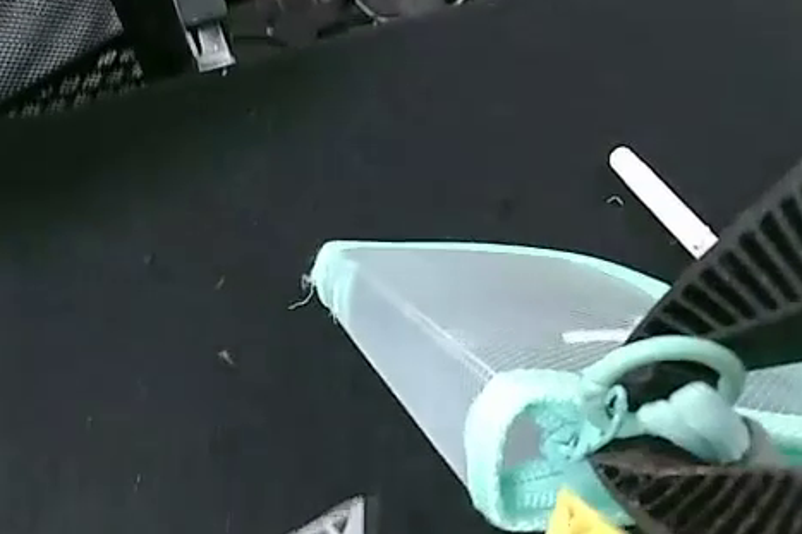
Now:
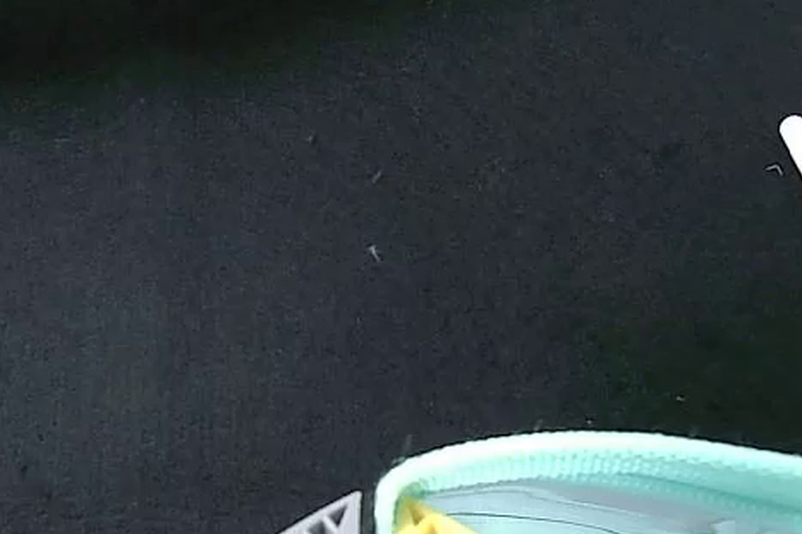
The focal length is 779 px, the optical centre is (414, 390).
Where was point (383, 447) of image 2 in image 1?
out of view
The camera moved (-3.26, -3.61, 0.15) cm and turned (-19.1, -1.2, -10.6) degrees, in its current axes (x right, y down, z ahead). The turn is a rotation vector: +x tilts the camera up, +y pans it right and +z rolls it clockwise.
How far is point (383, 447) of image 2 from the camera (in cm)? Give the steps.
Match in image 1: out of view, so can't triangulate
Depth by eye ≈ 29.1 cm
